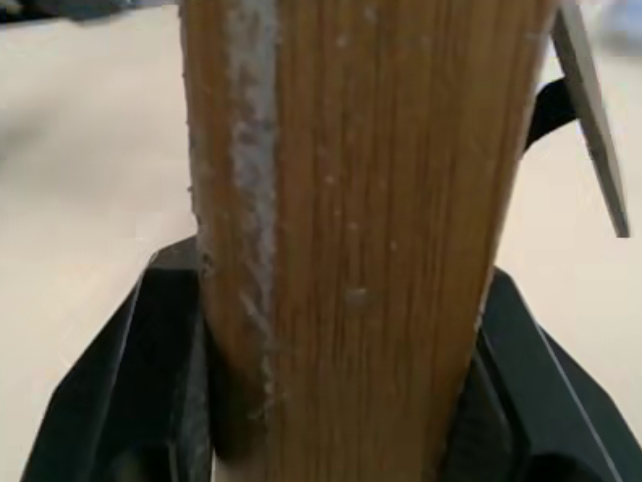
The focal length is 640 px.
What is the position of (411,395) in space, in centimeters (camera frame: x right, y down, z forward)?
(0.9, 1.6, 6.6)

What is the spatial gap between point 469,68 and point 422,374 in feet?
0.098

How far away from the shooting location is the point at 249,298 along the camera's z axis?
61 mm

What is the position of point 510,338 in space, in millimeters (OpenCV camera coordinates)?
(19, 10, 67)

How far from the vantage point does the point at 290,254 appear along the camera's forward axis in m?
0.059

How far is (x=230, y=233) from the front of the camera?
6.0cm

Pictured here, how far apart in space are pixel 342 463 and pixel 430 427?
0.011m

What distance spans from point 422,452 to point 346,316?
0.80 inches

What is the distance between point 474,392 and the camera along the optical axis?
6.5cm

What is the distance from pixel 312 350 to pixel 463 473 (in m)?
0.021

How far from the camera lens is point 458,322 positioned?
6.3 centimetres

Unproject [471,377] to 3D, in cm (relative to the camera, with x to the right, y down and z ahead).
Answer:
(1.5, 1.4, 6.6)

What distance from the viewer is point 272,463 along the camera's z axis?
0.072 metres

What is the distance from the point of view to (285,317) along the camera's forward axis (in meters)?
0.061

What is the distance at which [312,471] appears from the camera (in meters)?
0.072

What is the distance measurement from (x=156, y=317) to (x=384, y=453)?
2.9 centimetres

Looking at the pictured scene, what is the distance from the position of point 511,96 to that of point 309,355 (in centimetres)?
3.0

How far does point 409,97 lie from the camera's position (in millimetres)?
55
